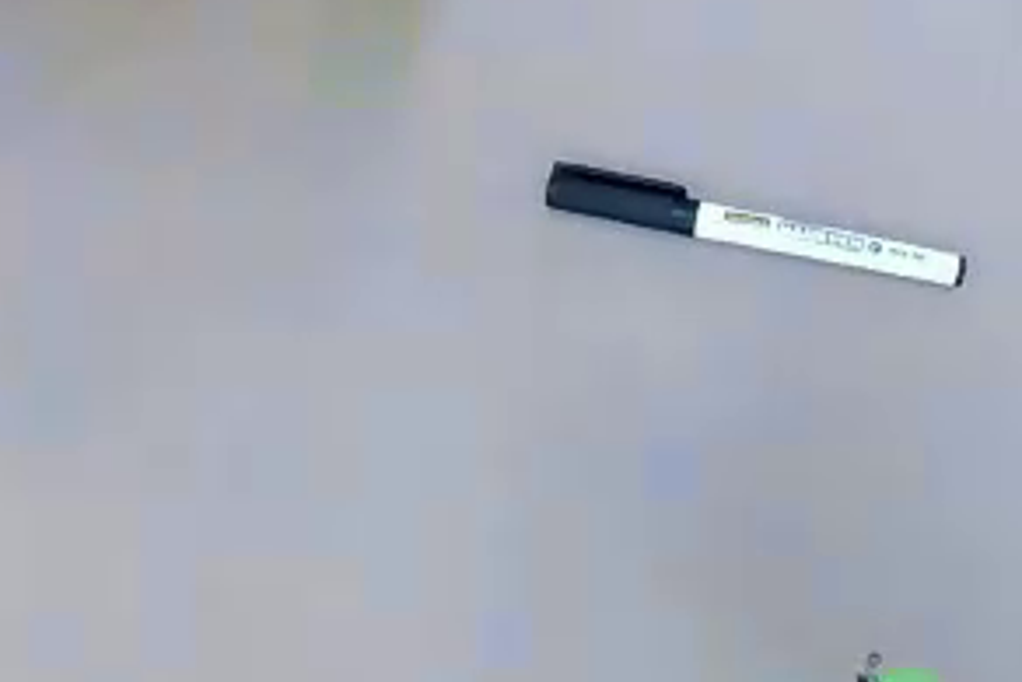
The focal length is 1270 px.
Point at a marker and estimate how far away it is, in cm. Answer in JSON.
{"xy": [579, 190], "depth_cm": 40.8}
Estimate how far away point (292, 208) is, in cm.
44.7
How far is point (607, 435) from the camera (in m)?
0.420
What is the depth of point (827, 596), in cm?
40.1
